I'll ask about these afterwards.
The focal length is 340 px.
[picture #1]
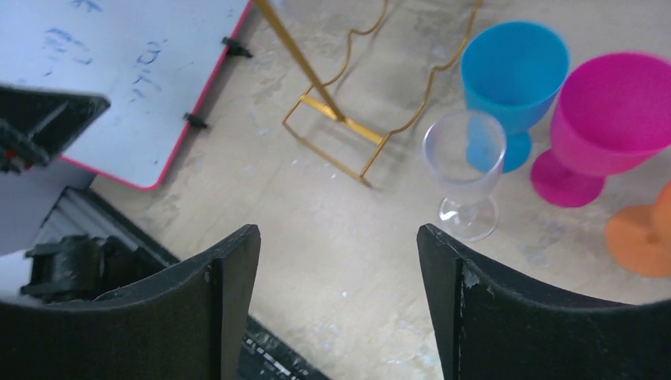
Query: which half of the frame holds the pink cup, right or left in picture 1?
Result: right
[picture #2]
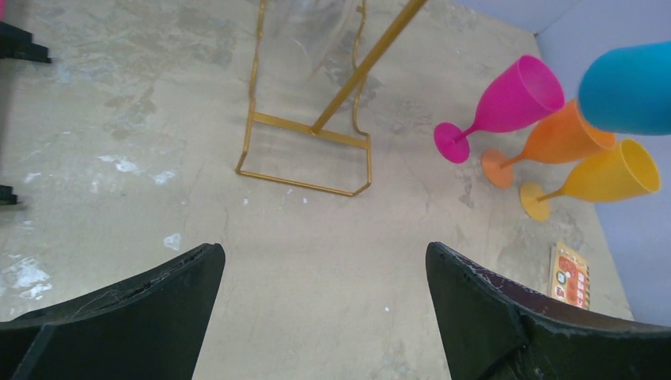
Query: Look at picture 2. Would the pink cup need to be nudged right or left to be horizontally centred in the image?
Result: left
